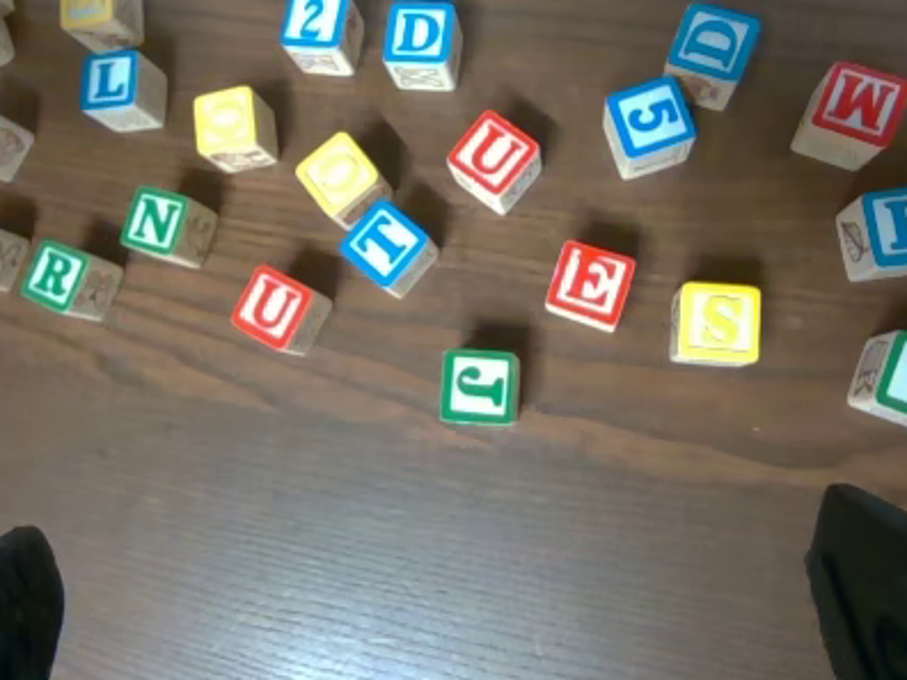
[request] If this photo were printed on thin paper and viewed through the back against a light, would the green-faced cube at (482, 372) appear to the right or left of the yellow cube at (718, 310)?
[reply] Right.
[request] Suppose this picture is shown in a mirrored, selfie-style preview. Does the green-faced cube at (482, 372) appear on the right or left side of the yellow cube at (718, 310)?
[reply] Right.
